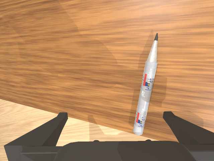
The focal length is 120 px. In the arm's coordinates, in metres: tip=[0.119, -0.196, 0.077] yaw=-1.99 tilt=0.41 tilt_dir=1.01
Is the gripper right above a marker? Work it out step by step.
Marker: at (146, 89)
Going straight down, the gripper lands at: (124, 102)
Gap right in the picture ≈ 0.030 m
Gap up in the picture ≈ 0.028 m
Picture right, in the arm's axes = (cos(yaw), sin(yaw)) = (cos(-1.99), sin(-1.99)) = (-0.407, -0.913)
Picture up, in the arm's axes = (-sin(yaw), cos(yaw)) = (0.913, -0.407)
Move = gap right × picture right + gap up × picture up = 0.030 × (-0.407, -0.913) + 0.028 × (0.913, -0.407) = (0.013, -0.039) m
Goal = tip + move = (0.119, -0.196) + (0.013, -0.039) = (0.132, -0.235) m
Distance to move = √(0.013² + (-0.039)²) = 0.041 m
Lined up (within 0.02 m)? 0.041 ≥ 0.02, so no
